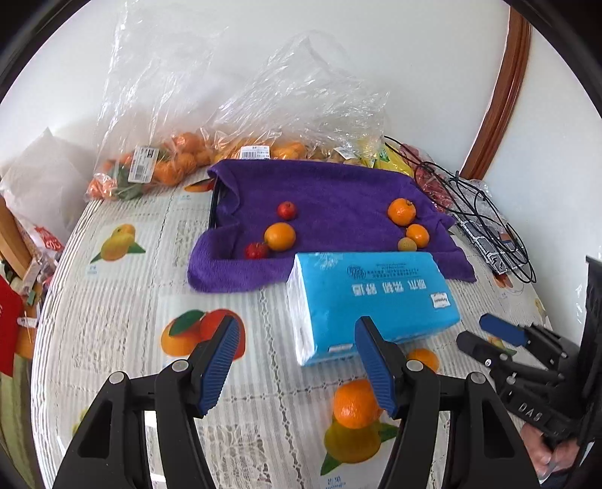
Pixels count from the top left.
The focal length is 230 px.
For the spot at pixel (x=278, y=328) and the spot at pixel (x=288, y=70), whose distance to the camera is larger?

spot at pixel (x=288, y=70)

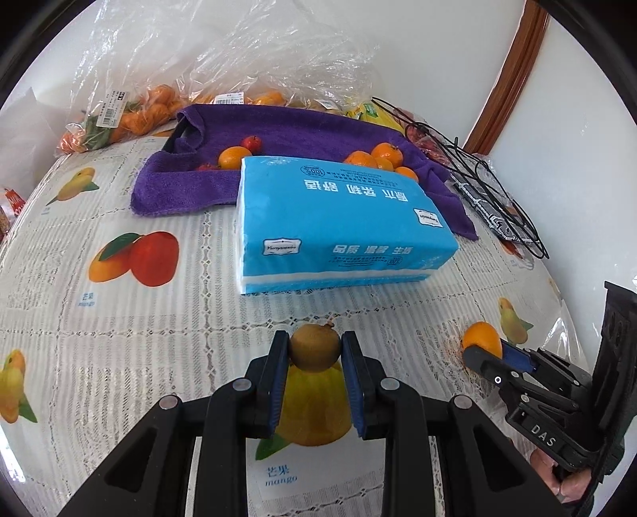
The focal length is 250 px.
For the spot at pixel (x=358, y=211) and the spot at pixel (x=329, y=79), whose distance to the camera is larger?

spot at pixel (x=329, y=79)

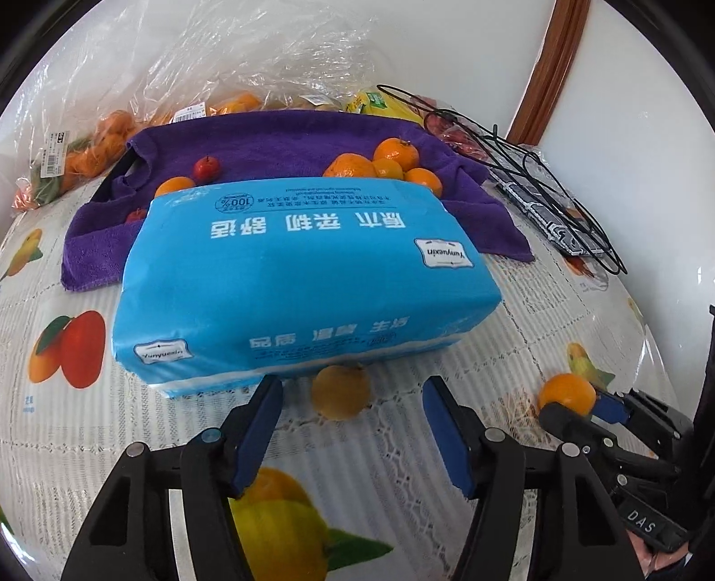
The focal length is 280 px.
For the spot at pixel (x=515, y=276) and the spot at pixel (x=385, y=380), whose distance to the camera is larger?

spot at pixel (x=515, y=276)

